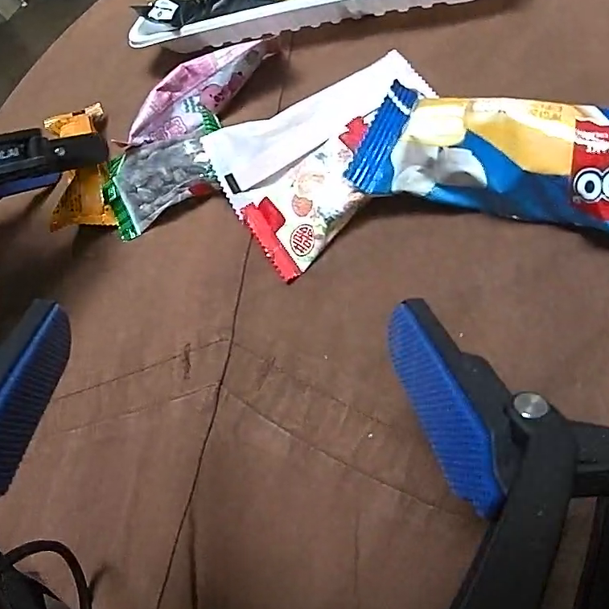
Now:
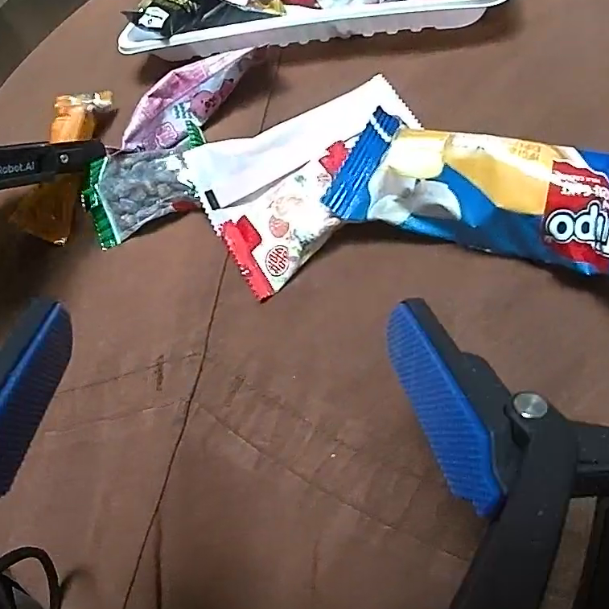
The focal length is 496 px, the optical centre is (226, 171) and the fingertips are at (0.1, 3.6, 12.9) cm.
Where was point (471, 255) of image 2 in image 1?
[499, 223]
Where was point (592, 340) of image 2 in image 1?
out of view
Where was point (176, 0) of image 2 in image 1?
out of view
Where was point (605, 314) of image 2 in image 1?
out of view
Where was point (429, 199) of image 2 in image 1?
[453, 168]
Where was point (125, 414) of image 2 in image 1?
[151, 406]
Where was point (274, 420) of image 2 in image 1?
[306, 402]
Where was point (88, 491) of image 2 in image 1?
[118, 486]
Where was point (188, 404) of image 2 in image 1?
[218, 390]
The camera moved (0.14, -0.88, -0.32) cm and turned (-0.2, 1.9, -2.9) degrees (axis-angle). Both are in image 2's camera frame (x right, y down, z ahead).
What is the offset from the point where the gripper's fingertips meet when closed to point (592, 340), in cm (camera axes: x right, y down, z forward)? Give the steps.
Same point in image 1: out of view, so can't triangulate
Estimated depth ≈ 13.3 cm
Right of the camera ≈ 13.0 cm
Down from the camera ≈ 6.0 cm
From the fingertips = (right, down, depth) - fingertips = (13.0, 6.0, 13.3) - (0.1, 3.6, 12.9) = (12.9, 2.4, 0.4) cm
Between the fingers? no
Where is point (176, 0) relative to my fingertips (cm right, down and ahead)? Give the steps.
Same point in image 1: out of view, so can't triangulate
Estimated depth ≈ 34.1 cm
Right of the camera ≈ -3.6 cm
Down from the camera ≈ -12.4 cm
From the fingertips = (right, down, depth) - fingertips = (-3.6, -12.4, 34.1) - (0.1, 3.6, 12.9) = (-3.7, -16.0, 21.2) cm
Between the fingers? no
